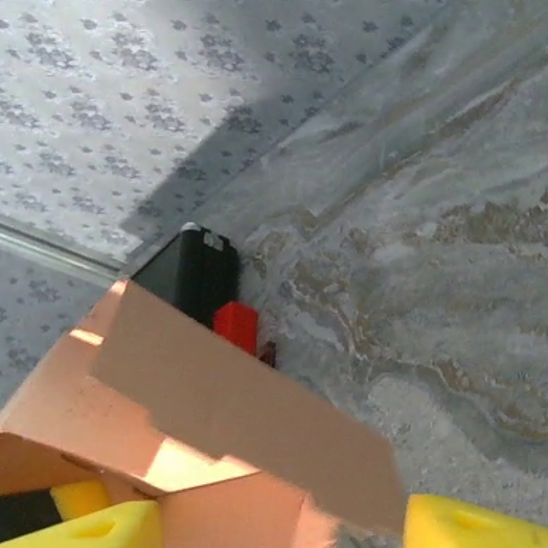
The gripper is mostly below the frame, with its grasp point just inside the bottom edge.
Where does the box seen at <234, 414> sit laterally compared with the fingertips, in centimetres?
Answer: Left: 1.2 cm
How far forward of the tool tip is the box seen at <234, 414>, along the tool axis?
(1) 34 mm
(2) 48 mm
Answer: 2
